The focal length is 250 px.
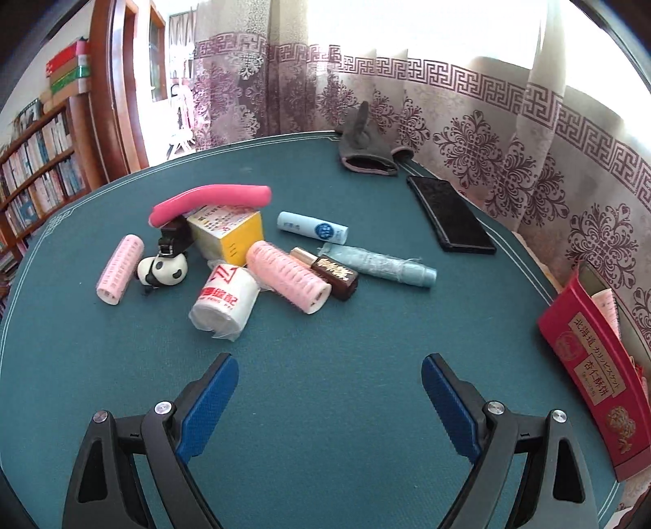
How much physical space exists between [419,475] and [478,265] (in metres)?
0.215

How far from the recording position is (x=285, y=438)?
0.421ft

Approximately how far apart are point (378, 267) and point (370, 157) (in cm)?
21.8

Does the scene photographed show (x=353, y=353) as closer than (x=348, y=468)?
No

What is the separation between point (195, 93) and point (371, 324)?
638 millimetres

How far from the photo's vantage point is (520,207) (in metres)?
0.255

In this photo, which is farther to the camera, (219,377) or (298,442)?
(298,442)

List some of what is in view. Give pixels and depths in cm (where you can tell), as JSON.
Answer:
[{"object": "white roll", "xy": [226, 301], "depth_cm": 14.9}, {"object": "bookshelf", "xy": [37, 163]}, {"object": "black phone", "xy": [450, 214], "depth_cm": 28.3}, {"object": "brown bottle", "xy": [330, 273], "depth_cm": 19.2}, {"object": "grey glove", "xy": [364, 143], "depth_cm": 36.6}, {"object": "yellow box", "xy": [228, 236], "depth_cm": 17.8}]

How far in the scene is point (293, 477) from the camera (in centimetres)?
11.2

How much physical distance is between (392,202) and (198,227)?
230 mm

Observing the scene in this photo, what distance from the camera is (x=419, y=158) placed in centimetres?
40.7

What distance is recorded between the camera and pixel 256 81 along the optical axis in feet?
1.242

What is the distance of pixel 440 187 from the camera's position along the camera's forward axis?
327mm

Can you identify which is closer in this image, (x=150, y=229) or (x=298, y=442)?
(x=298, y=442)

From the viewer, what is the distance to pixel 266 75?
1.314 ft

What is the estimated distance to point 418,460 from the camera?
121 millimetres

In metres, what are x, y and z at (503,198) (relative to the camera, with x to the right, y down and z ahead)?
(0.245, -0.124, 0.275)

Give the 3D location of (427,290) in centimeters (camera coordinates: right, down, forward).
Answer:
(8.6, 0.4, 21.0)
